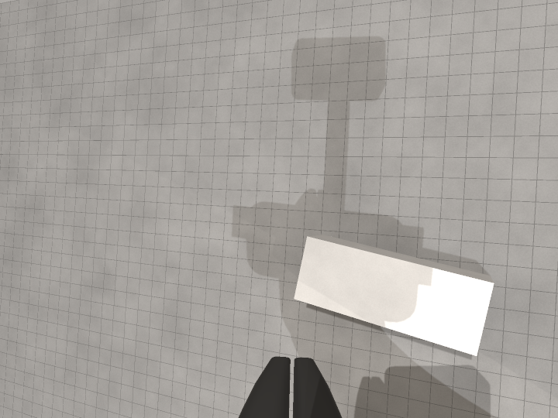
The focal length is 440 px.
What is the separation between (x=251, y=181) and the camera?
1.238 feet

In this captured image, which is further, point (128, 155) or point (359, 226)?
point (128, 155)

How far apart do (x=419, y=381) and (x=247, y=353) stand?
140mm

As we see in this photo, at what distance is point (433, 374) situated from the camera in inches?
12.46

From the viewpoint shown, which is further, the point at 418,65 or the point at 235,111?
the point at 235,111

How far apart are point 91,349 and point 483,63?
0.431m

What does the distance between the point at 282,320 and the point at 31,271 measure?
29.6 cm

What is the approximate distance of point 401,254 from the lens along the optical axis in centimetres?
32.5

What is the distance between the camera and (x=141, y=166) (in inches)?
16.67

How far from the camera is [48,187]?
47.1 centimetres

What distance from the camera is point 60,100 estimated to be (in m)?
0.468

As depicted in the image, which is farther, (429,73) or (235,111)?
(235,111)

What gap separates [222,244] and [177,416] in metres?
0.163

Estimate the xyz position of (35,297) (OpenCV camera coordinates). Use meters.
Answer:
(-0.263, 0.096, 0.474)

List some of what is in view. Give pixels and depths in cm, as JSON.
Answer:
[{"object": "block", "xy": [396, 291], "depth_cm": 28.9}]

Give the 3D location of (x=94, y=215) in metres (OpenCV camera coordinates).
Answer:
(-0.186, 0.007, 0.445)

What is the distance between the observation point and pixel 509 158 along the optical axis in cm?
30.1

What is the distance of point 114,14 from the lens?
0.442 meters
